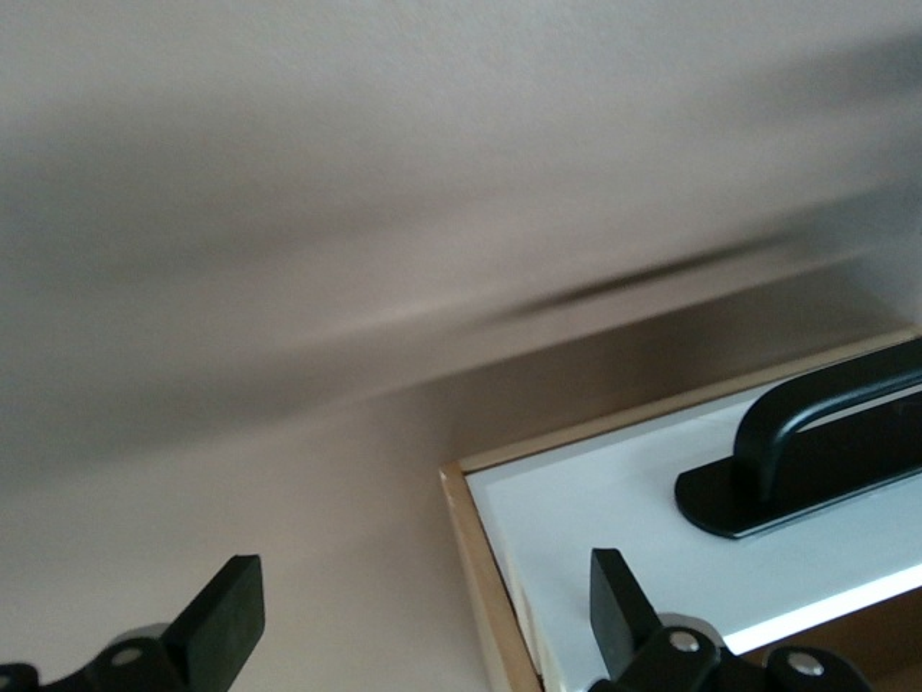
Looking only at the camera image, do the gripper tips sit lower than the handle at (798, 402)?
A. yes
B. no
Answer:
A. yes
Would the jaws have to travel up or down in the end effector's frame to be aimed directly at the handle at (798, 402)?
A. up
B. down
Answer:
A. up
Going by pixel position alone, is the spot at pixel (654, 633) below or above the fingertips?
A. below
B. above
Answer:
A. below
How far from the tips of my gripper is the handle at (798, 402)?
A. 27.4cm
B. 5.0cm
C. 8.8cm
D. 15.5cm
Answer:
D. 15.5cm
